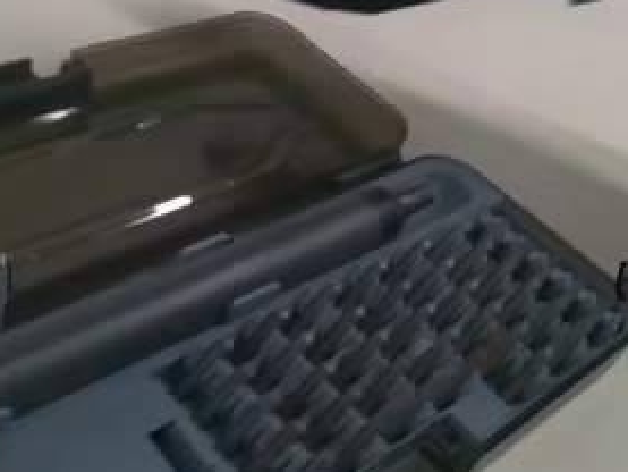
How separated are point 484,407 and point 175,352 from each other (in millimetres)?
71

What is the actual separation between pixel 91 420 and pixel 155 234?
0.217 feet

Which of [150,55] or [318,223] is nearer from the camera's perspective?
[318,223]

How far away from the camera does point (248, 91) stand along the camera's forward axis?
29.1 centimetres

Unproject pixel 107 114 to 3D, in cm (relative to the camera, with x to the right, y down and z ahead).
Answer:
(-6.2, -3.7, 26.5)

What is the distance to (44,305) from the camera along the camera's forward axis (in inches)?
8.06

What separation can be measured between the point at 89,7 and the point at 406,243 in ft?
0.491

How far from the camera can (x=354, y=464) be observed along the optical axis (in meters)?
0.188

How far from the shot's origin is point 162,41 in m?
0.295

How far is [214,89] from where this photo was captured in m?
0.287

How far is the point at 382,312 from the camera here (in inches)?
8.62

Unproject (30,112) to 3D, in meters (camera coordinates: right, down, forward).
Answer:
(-0.082, -0.036, 0.254)

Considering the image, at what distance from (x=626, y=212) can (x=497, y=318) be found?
101mm

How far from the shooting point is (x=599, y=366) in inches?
9.17

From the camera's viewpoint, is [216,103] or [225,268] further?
[216,103]

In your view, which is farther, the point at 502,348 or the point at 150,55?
the point at 150,55

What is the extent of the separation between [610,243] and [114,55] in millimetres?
167

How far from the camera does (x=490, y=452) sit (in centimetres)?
20.6

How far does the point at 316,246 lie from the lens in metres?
0.224

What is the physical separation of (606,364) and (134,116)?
149 mm

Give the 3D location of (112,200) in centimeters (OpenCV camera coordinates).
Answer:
(-5.4, -0.9, 23.8)
